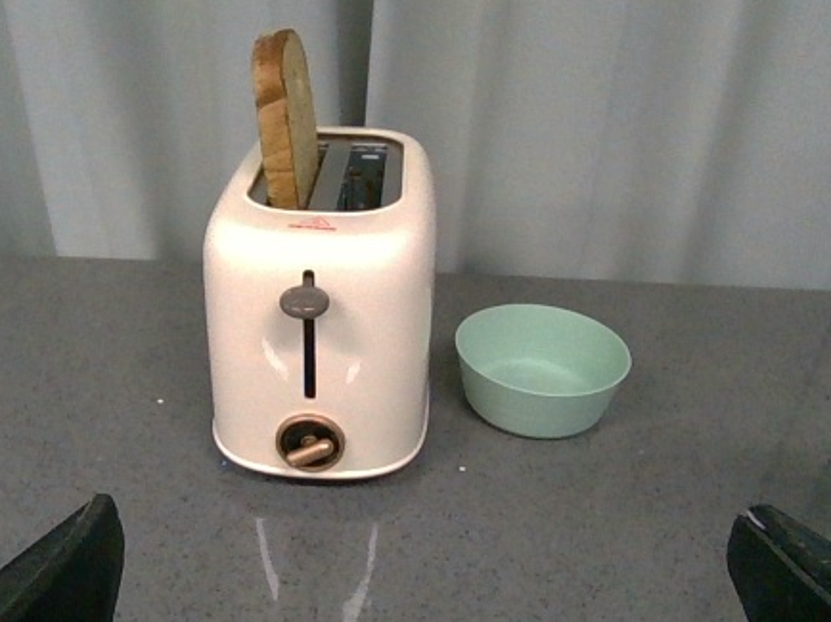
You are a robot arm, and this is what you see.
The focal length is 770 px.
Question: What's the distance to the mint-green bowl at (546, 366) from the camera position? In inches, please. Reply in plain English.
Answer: The mint-green bowl at (546, 366) is at a depth of 22.5 in.

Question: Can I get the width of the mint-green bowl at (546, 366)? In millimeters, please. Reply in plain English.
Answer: Side to side, the width of the mint-green bowl at (546, 366) is about 111 mm.

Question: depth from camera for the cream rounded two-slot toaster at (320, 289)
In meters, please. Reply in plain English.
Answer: The range from the camera to the cream rounded two-slot toaster at (320, 289) is 0.376 m.

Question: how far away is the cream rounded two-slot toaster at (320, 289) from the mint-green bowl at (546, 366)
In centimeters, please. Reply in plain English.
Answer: As the crow flies, the mint-green bowl at (546, 366) to the cream rounded two-slot toaster at (320, 289) is 25.6 cm.

